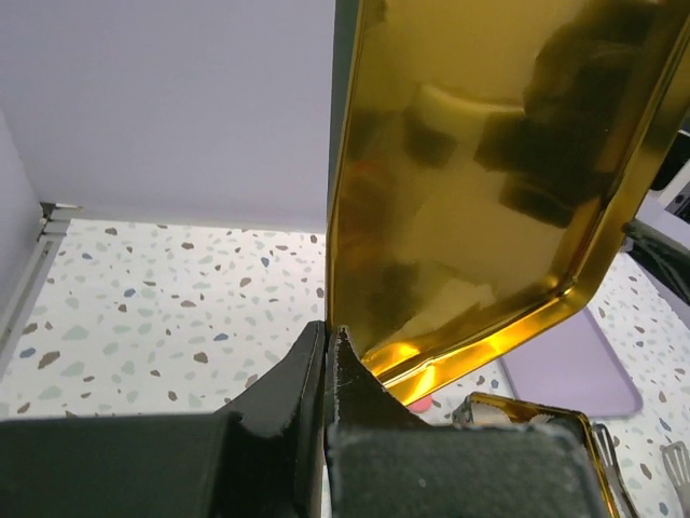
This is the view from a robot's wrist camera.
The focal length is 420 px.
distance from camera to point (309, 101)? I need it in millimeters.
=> The camera is 584 mm from point (309, 101).
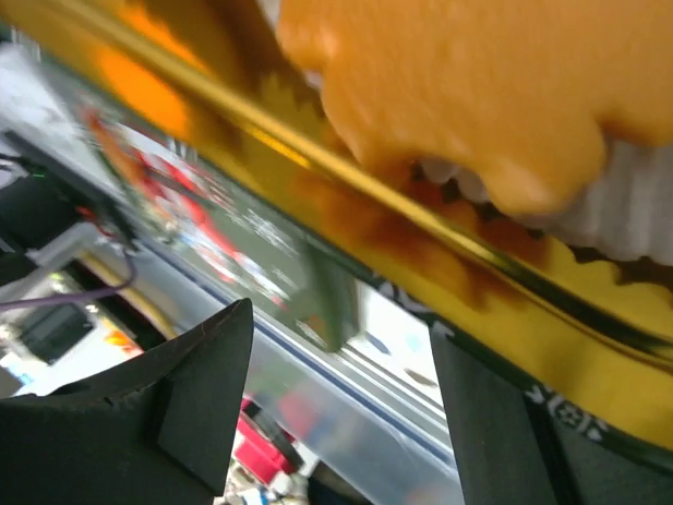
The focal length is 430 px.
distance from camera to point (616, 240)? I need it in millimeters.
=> The camera is 81 mm from point (616, 240).
